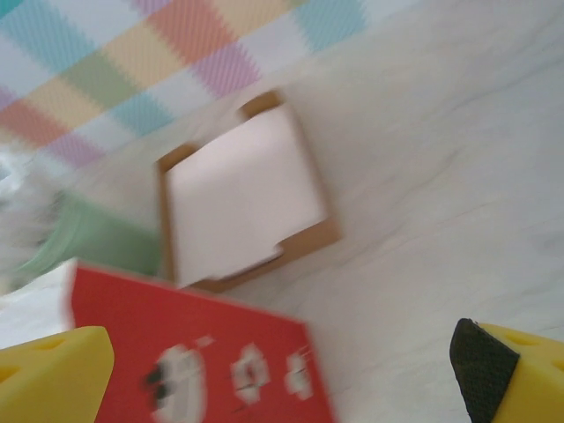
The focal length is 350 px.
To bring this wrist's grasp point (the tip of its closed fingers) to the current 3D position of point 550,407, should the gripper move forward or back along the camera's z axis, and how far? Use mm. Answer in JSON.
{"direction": "back", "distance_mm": 31}

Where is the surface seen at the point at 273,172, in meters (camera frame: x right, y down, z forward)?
(-0.005, -0.048, 0.415)

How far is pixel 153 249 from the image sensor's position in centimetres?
48.8

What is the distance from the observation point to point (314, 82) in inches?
19.70

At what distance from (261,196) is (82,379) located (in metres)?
0.333

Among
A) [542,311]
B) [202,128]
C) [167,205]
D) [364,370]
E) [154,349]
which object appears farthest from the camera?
[202,128]

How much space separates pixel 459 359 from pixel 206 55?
52.7 cm

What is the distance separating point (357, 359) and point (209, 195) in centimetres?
26.1

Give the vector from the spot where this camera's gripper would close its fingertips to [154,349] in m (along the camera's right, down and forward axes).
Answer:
(-0.063, 0.033, 0.078)

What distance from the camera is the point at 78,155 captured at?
2.221ft

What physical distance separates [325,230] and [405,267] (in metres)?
0.088

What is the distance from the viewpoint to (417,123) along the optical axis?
401 mm

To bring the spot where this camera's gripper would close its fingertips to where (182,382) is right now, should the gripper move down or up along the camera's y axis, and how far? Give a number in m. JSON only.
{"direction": "down", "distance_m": 0.052}

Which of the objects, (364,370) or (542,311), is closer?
(542,311)

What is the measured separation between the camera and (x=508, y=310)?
292mm

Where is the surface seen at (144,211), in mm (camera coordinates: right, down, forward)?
(-214, -3, 557)

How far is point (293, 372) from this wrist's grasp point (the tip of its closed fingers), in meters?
0.218

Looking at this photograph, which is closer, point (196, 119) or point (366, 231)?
point (366, 231)

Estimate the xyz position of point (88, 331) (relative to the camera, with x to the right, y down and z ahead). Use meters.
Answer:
(-0.047, 0.029, 0.085)

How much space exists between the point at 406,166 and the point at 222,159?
0.762 ft

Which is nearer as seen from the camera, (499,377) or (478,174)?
(499,377)

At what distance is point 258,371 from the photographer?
0.793 feet

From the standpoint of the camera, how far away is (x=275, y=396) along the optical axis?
24.5 cm

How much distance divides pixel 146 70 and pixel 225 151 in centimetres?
19.6

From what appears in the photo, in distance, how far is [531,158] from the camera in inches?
13.04

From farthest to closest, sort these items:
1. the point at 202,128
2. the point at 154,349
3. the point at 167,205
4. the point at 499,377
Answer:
the point at 202,128 → the point at 167,205 → the point at 154,349 → the point at 499,377

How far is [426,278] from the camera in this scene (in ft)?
1.088
